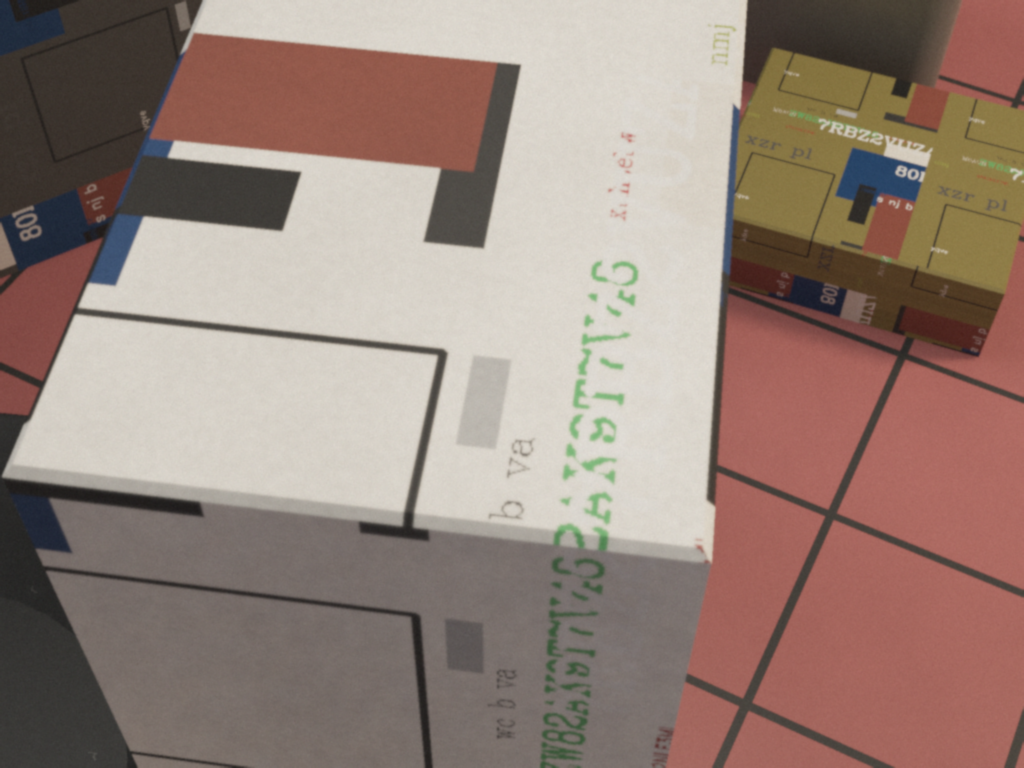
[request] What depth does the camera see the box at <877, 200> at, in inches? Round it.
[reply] approx. 16 inches
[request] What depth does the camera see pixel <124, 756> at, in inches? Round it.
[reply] approx. 13 inches
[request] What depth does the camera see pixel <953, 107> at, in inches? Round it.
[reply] approx. 16 inches
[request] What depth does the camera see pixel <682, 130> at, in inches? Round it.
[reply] approx. 5 inches
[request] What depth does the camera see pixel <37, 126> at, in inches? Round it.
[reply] approx. 15 inches
